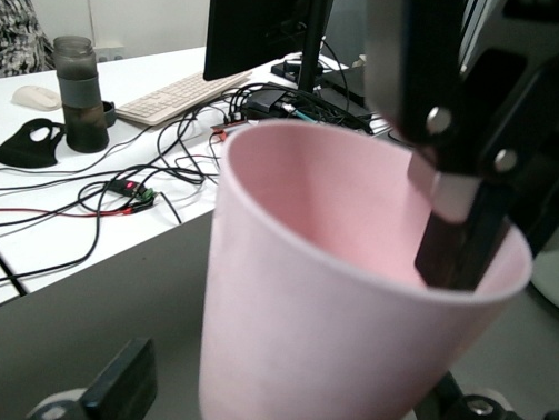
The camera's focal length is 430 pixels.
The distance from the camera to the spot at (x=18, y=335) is 56.1 cm.
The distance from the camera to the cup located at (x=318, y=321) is 9.3 cm.
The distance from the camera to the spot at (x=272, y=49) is 100.0 cm.
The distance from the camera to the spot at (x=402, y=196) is 14.6 cm.
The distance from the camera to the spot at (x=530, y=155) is 10.6 cm.
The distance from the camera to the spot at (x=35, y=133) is 91.5 cm.
